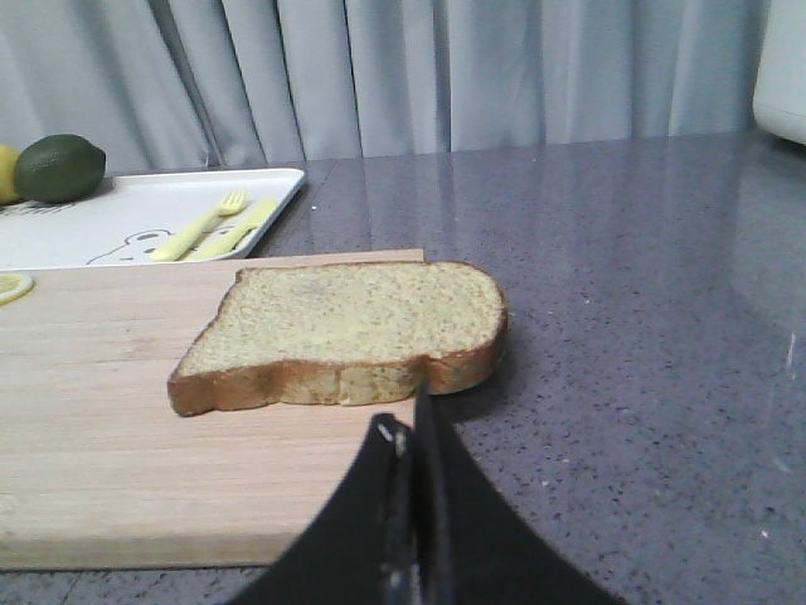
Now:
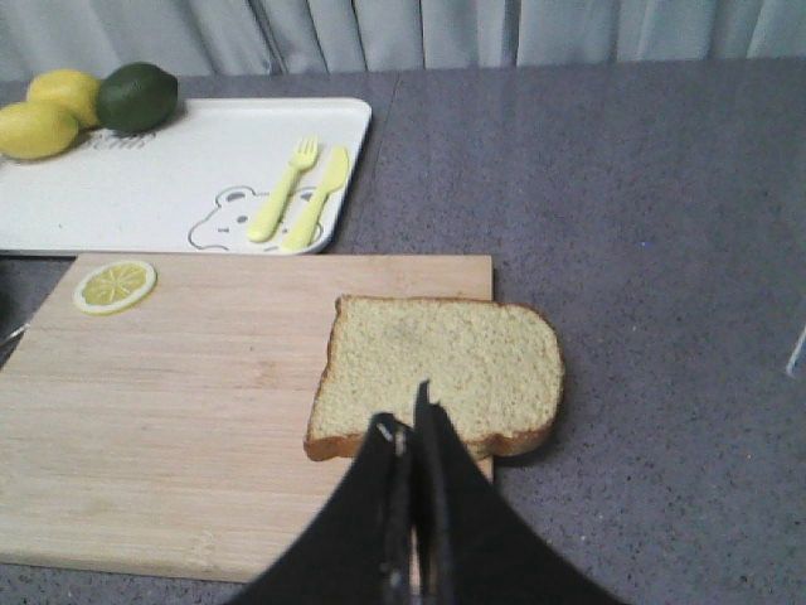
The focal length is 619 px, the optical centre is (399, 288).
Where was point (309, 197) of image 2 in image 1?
[227, 231]
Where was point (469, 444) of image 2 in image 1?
[386, 366]
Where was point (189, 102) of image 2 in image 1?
[118, 178]
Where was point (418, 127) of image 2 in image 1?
[353, 188]
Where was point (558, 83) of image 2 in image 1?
[492, 159]
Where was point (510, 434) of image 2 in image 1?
[439, 354]
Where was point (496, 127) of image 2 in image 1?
[432, 184]
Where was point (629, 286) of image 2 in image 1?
[577, 272]
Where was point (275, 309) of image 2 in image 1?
[167, 299]
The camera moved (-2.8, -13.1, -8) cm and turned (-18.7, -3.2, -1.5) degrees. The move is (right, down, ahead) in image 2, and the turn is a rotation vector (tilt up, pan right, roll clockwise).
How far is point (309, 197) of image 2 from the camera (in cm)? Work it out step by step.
Same point in image 1: (227, 231)
Lens distortion: small
Without the rotation = (227, 231) rotated by (18.7, 3.2, 1.5) degrees = (255, 11)
Shift in y = 11 - 197 = -186 px
Pixels from centre = 11 - 288 = -277 px
Depth = (focal length · move down - pixels from centre · move ahead) / shift = (619 · (-13.1) - (-277) · (-8)) / (-186) = (-8108.9 - 2216) / (-186) = -10324.9 / (-186) = 55.5 cm
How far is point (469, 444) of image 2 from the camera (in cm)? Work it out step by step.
Same point in image 1: (386, 366)
Lens distortion: small
Without the rotation = (386, 366) rotated by (18.7, 3.2, 1.5) degrees = (422, 162)
Shift in y = 162 - 444 = -282 px
Pixels from centre = 162 - 288 = -126 px
Depth = (focal length · move down - pixels from centre · move ahead) / shift = (619 · (-13.1) - (-126) · (-8)) / (-282) = (-8108.9 - 1008) / (-282) = -9116.9 / (-282) = 32.3 cm
